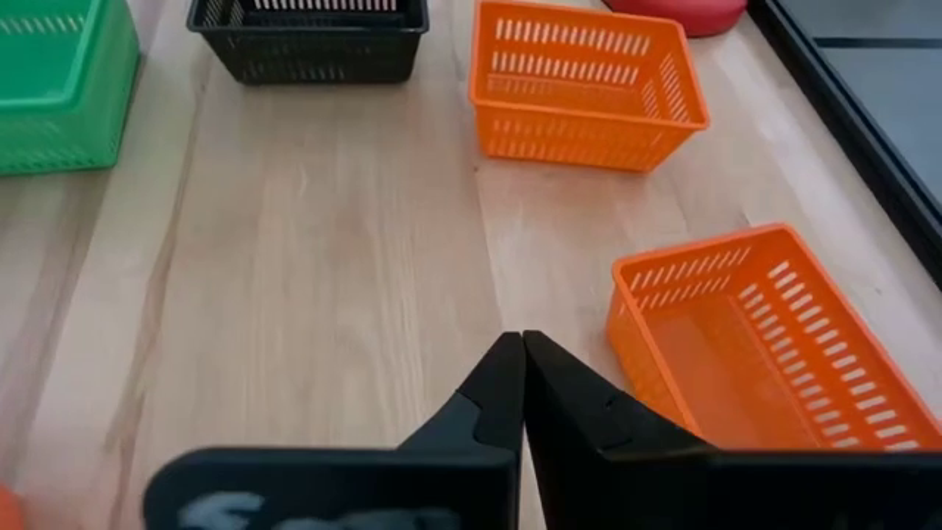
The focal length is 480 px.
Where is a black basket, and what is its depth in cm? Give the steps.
Pixel: (283, 41)
Endpoints: (208, 41), (418, 41)
Size in the image = 418 - 208 = 210 px
Physical size ≈ 13.6 cm
Depth = focal length * physical size / size in the image = 480 * 13.6 / 210 = 31.1 cm
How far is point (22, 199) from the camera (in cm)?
28.3
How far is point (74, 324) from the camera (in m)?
0.248
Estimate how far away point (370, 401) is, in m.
0.243
